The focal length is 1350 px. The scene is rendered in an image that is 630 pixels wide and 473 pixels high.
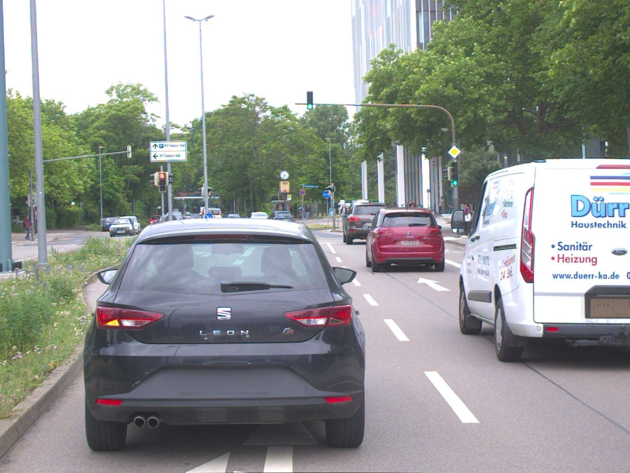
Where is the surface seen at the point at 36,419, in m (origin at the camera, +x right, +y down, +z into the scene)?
(-1.93, 1.26, 9.33)

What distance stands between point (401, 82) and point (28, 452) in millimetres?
57610

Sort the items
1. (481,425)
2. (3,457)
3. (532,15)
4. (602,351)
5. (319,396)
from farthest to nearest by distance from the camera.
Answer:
(532,15)
(602,351)
(481,425)
(3,457)
(319,396)

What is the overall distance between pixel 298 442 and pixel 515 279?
5.92 meters

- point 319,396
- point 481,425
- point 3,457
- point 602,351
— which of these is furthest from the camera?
point 602,351

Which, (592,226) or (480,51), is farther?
(480,51)

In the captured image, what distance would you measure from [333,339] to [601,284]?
5164mm

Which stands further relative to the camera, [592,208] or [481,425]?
[592,208]

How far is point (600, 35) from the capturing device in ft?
121

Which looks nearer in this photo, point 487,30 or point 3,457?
point 3,457

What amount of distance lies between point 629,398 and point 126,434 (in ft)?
17.0

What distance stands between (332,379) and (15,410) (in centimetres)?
287

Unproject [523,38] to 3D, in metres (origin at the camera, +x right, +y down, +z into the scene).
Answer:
(9.96, -9.40, 64.61)

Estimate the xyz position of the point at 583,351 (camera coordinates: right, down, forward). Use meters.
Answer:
(2.46, 1.04, 12.38)

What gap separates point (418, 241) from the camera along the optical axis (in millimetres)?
32337

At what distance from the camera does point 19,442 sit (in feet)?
28.0

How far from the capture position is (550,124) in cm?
7081

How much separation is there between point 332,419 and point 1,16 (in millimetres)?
20423

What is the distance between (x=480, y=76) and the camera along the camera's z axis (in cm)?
6149

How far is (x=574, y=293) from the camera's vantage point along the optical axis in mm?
12022

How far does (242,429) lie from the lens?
289 inches

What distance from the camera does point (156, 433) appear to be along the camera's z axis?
295 inches

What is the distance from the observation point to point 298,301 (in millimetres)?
7438
